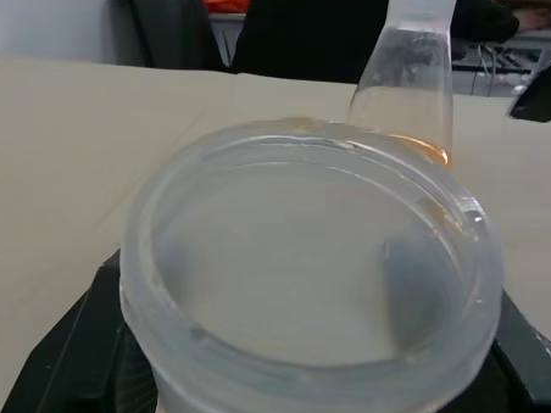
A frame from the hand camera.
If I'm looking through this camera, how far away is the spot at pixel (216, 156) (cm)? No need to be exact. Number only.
8
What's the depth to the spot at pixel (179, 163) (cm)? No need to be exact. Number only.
8
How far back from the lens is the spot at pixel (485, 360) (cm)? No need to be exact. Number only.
7
